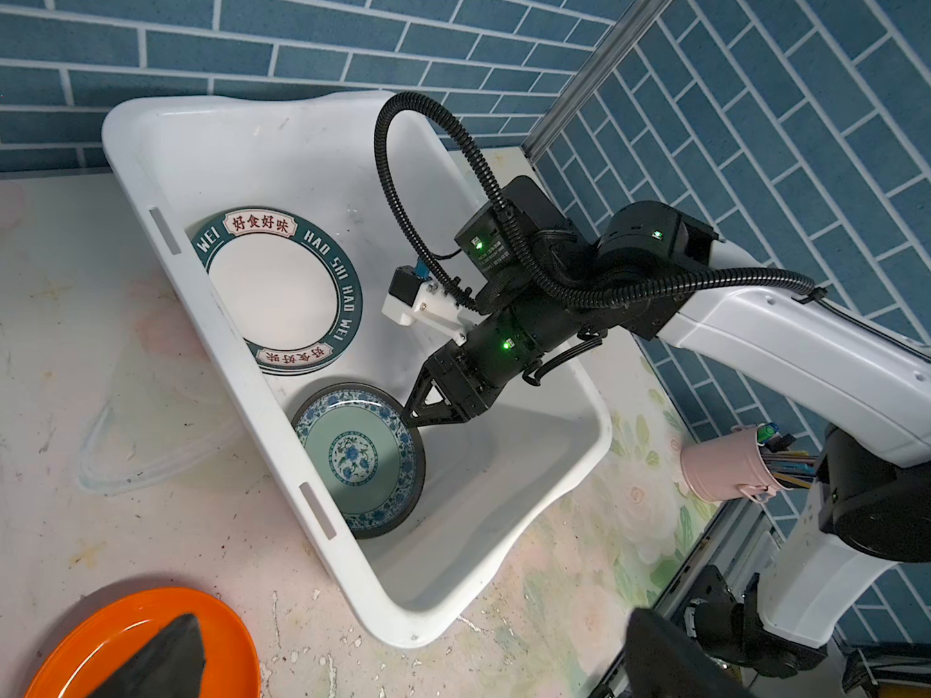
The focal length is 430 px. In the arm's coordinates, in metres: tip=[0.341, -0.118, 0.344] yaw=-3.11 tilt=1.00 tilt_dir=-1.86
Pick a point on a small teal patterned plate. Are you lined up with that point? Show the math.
Small teal patterned plate: pixel (366, 452)
Going straight down, the gripper lands at: (231, 619)
Offset right in the picture ≈ 0.109 m
Offset up in the picture ≈ 0.143 m
Picture right, in the arm's axes = (cos(yaw), sin(yaw)) = (cos(-3.11), sin(-3.11)) = (-1.000, -0.032)
Picture up, in the arm's axes = (-sin(yaw), cos(yaw)) = (0.032, -1.000)
Move = offset right × picture right + offset up × picture up = 0.109 × (-1.000, -0.032) + 0.143 × (0.032, -1.000) = (-0.104, -0.146) m
Goal = tip + move = (0.341, -0.118) + (-0.104, -0.146) = (0.237, -0.264) m
Length of the move = √((-0.104)² + (-0.146)²) = 0.179 m
Lined up (within 0.02 m)? 0.179 ≥ 0.02, so no
